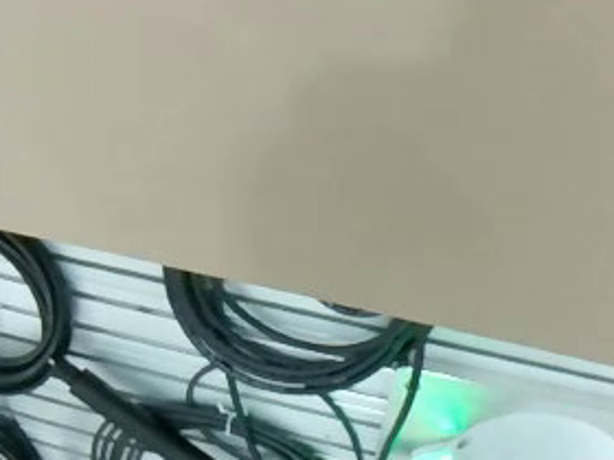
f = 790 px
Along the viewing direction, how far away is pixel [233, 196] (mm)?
Somewhere near 325 mm.
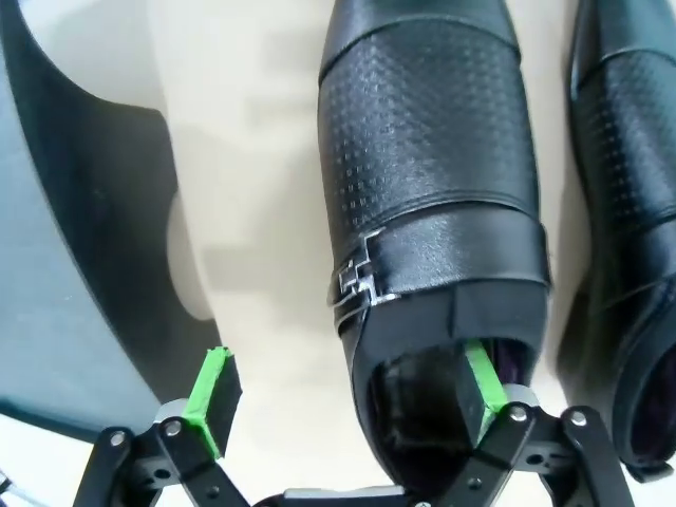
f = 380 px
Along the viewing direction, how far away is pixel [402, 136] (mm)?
Somewhere near 123 mm.
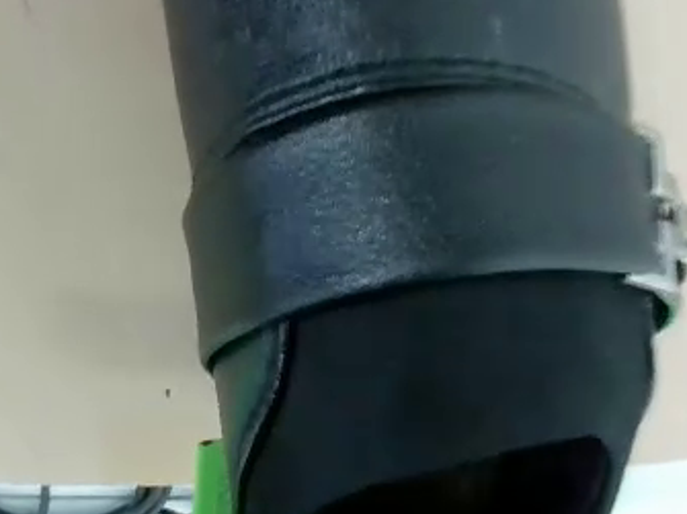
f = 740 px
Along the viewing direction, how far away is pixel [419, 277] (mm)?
Somewhere near 84 mm.
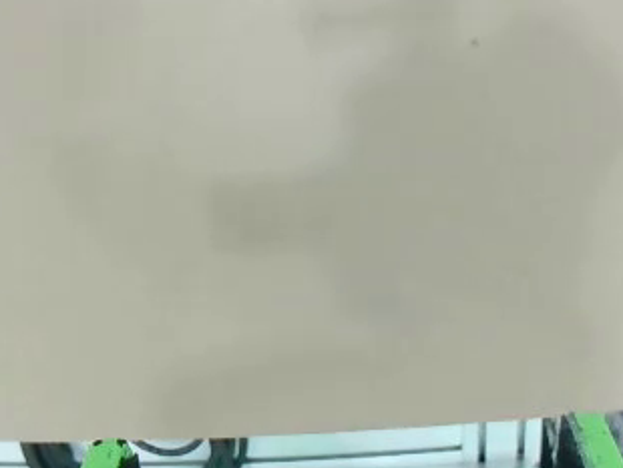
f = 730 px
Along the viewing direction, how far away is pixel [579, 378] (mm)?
Somewhere near 331 mm.
